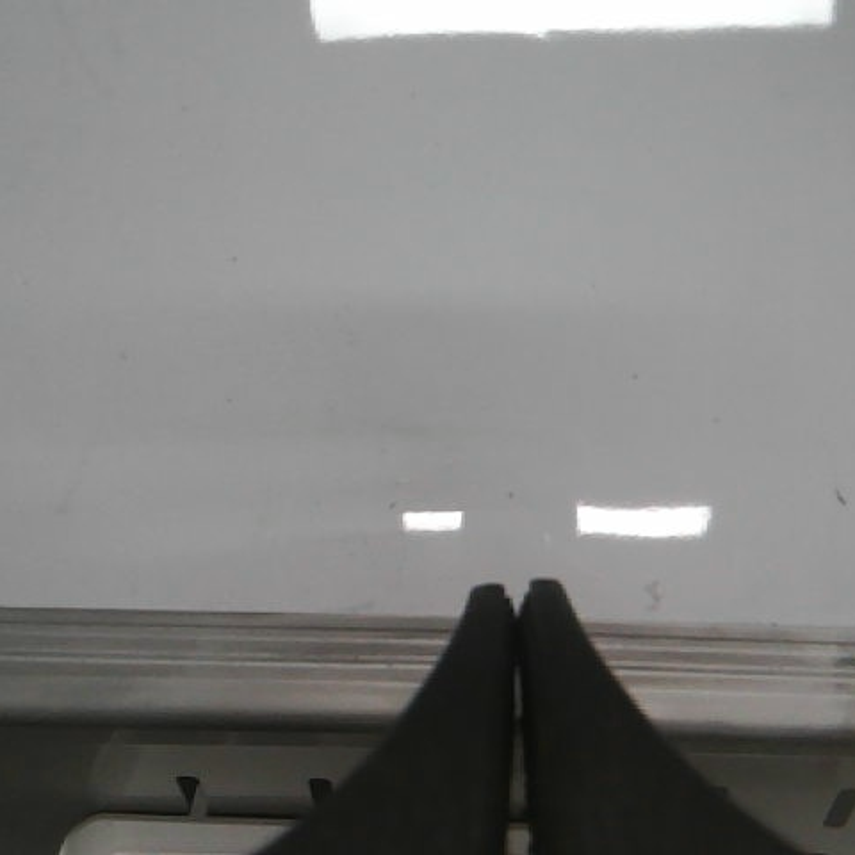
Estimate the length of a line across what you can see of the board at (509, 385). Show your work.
True size ≈ 10.6 cm
Edges: (509, 40), (509, 586)
Size in pixels = 586 - 40 = 546 px
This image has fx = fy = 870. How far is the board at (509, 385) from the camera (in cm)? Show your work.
Distance = focal length × true size / size in pixels = 870 × 10.6 / 546 = 16.9 cm
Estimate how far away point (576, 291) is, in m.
0.169
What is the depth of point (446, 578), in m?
0.166
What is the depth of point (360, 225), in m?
0.169
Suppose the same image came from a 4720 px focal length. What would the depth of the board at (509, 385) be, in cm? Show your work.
Distance = focal length × true size / size in pixels = 4720 × 10.6 / 546 = 91.6 cm
